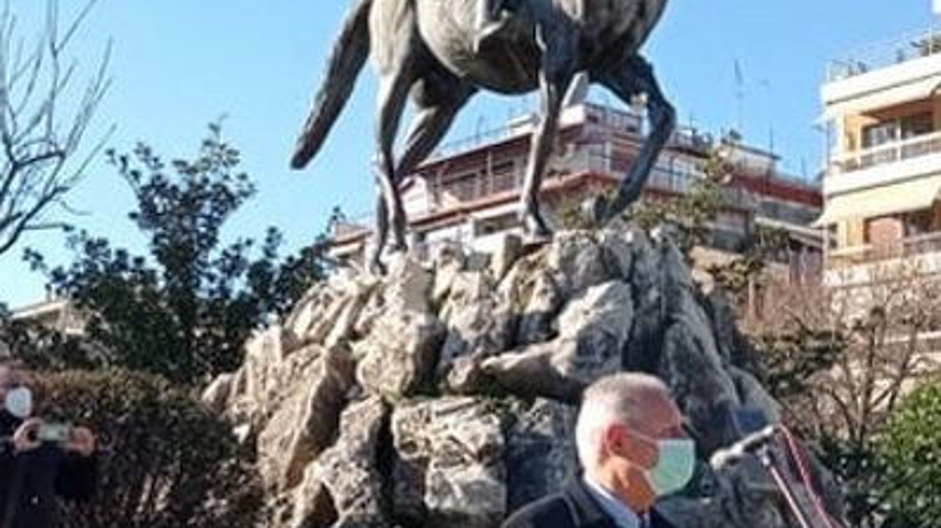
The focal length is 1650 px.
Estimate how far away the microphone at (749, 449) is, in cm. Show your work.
Edges: (709, 465), (780, 432)
True size across the view ≈ 16.3 cm
Size in pixels = sqrt((780 - 709)^2 + (465 - 432)^2) = 78 px
Distance from the camera = focal length * true size / size in pixels = 1650 * 16.3 / 78 = 344.8 cm
